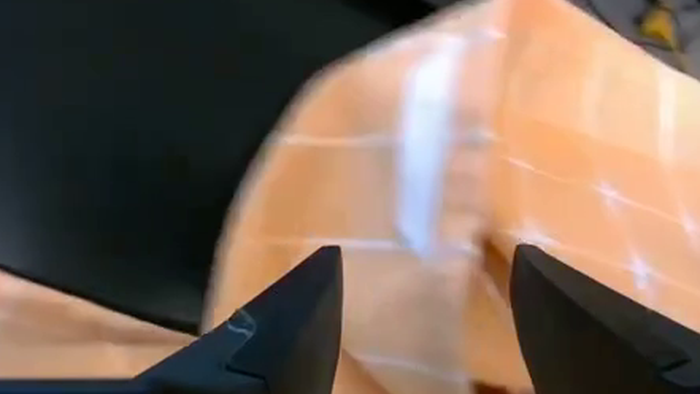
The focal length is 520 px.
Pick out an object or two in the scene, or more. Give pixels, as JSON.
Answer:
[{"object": "peach-orange towel", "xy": [432, 220]}]

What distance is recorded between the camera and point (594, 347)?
7.1 centimetres

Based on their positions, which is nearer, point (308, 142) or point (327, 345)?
point (327, 345)

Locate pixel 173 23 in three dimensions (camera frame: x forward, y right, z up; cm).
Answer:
(17.3, -5.8, 5.7)

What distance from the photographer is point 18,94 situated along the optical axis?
0.529ft

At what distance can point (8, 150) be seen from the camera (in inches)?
6.33

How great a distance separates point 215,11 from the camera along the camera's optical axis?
6.96 inches

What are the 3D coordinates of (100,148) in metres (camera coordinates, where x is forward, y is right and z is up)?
(0.168, -0.078, 0.015)

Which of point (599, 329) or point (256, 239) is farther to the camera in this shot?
point (256, 239)

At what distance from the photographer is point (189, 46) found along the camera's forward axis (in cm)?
17.5

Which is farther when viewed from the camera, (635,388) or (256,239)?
(256,239)

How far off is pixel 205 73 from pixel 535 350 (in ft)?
0.45

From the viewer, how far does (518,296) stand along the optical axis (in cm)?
9.8

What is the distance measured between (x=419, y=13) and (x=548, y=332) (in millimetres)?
141

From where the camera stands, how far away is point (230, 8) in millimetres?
178

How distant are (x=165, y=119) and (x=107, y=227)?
0.04 metres

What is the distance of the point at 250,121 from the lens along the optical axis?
7.13 inches

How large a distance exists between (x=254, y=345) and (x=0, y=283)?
0.437ft
